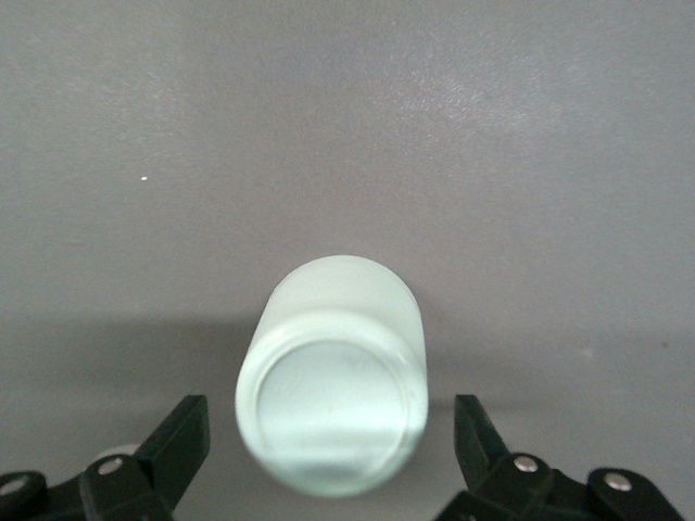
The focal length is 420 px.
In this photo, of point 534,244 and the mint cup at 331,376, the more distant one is point 534,244.
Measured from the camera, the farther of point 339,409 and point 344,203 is point 344,203.
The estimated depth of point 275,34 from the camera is 188 millimeters.
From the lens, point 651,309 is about 199 millimeters away.
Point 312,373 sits 108 millimeters from the camera.
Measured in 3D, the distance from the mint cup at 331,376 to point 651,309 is 175 millimeters.
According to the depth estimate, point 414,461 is 207 millimeters from the camera.
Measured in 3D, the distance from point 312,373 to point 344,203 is 104 millimeters.
